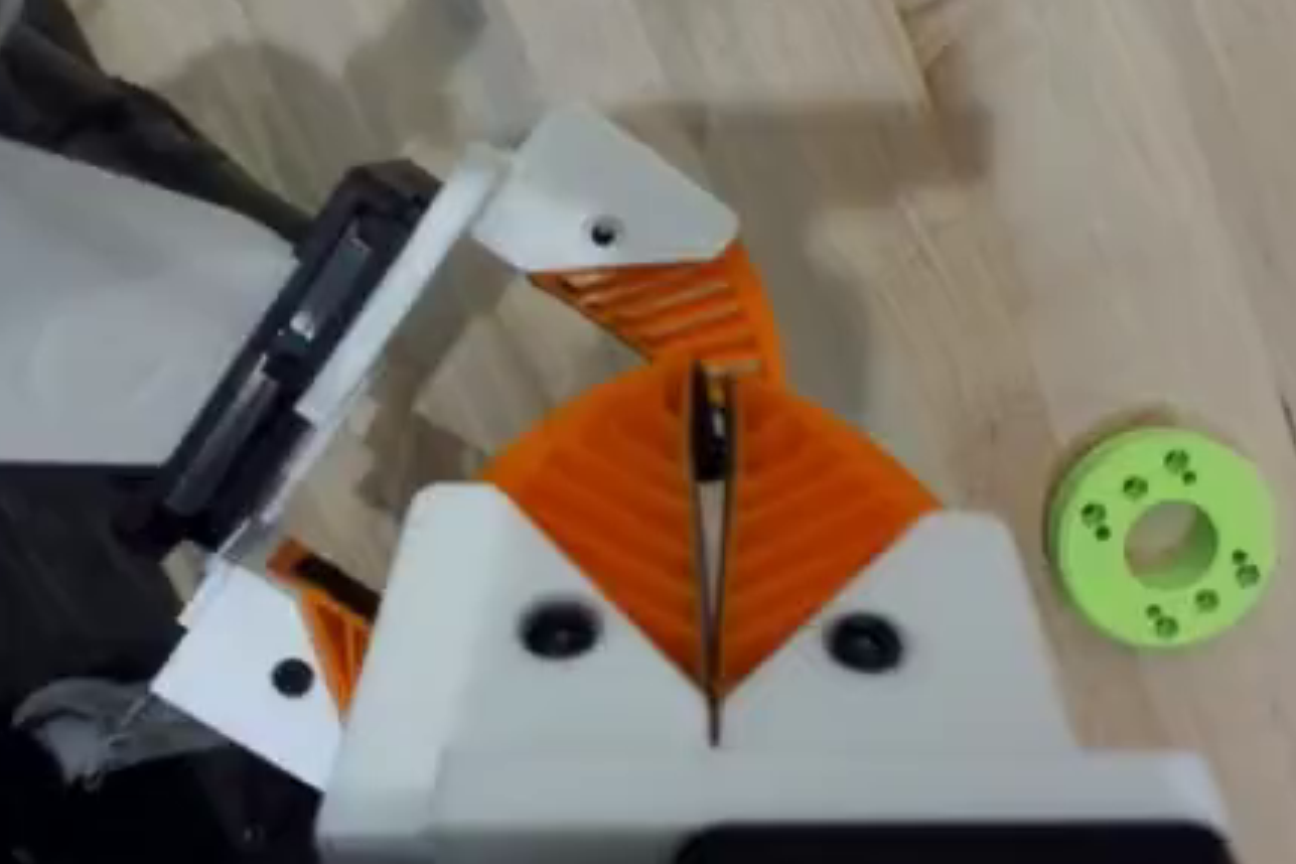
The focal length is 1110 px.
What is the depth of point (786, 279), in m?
0.437
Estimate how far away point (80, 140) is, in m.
0.243
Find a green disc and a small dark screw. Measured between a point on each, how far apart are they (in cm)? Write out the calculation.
Green disc: pixel (1164, 599), depth ≈ 44.0 cm
Small dark screw: pixel (291, 678), depth ≈ 27.4 cm
Difference across the image ≈ 28.9 cm
Depth difference = 44.0 − 27.4 = 16.6 cm
Straight-line distance = √(difference across the image² + depth difference²) = √(28.9² + 16.6²) = 33.3 cm
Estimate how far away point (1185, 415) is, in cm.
45.0
